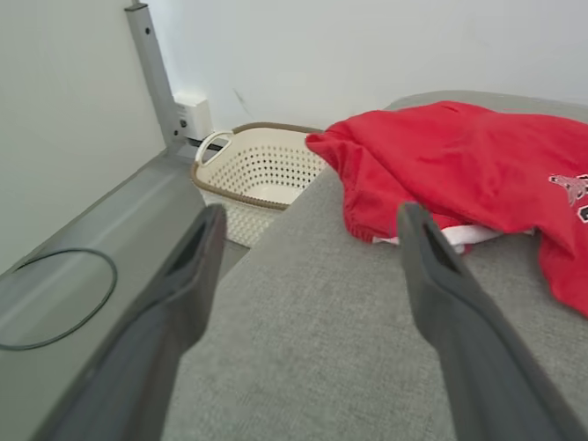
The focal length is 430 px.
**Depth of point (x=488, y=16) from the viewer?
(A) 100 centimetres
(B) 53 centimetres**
B

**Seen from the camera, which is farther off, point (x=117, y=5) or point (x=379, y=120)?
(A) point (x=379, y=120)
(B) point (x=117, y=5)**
B

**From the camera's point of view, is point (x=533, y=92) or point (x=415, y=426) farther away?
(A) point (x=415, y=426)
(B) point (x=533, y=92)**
B

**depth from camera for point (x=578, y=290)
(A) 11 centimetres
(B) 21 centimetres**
B

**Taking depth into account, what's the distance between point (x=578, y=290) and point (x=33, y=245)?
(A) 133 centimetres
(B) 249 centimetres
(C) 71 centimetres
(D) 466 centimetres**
C

